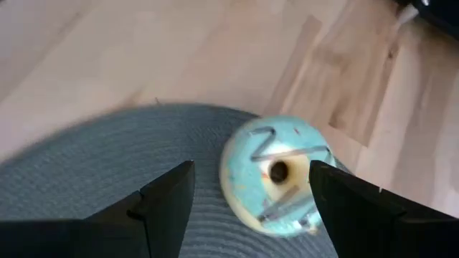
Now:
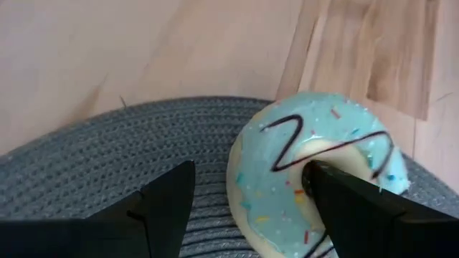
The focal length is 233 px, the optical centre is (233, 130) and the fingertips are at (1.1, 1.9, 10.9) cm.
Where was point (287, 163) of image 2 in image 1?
[260, 156]
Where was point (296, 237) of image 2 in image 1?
[258, 201]
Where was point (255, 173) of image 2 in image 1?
[240, 160]
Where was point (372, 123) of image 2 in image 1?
[318, 140]
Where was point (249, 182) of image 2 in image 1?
[236, 165]
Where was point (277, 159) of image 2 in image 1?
[255, 153]
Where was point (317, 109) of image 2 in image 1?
[285, 126]
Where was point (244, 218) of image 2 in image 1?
[228, 185]
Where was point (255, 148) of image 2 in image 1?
[242, 145]
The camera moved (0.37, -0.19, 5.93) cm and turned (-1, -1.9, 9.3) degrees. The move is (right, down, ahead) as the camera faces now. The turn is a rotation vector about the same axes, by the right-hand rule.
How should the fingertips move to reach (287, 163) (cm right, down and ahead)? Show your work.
In image 1: (260, 156)
Lens distortion: small, but the point shifts too little to triangulate reliably
Estimated depth: about 9.9 cm
Right of the camera = (x - centre x) * depth / focal length = (287 - 233) * 9.9 / 233 = 2.3 cm
Down from the camera = (y - centre y) * depth / focal length = (163 - 130) * 9.9 / 233 = 1.4 cm
From the fingertips = (right, down, depth) - fingertips = (2.3, 1.4, 9.9) - (1.1, 1.9, 10.9) = (1.2, -0.5, -1.0) cm
If I closed now, would that point be between the fingertips? yes
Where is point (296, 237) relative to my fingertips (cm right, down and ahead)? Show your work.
In image 1: (258, 201)
Lens distortion: small
Corrected for the turn = (258, 201) rotated by (1, 1.9, -9.3) degrees = (277, 191)
Parallax in y = 191 - 237 = -46 px
Pixels from centre = 191 - 130 = 61 px
Depth = (focal length * move down - pixels from centre * move ahead) / parallax = (233 * (-0.19) - 61 * 5.93) / (-46) = (-44.27 - 361.73) / (-46) = -406 / (-46) = 8.8 cm
Right of the camera = (x - centre x) * depth / focal length = (296 - 233) * 8.8 / 233 = 2.4 cm
Down from the camera = (y - centre y) * depth / focal length = (237 - 130) * 8.8 / 233 = 4.0 cm
From the fingertips = (right, down, depth) - fingertips = (2.4, 4.0, 8.8) - (1.1, 1.9, 10.9) = (1.3, 2.1, -2.1) cm
If I closed now, would that point be between the fingertips? maybe
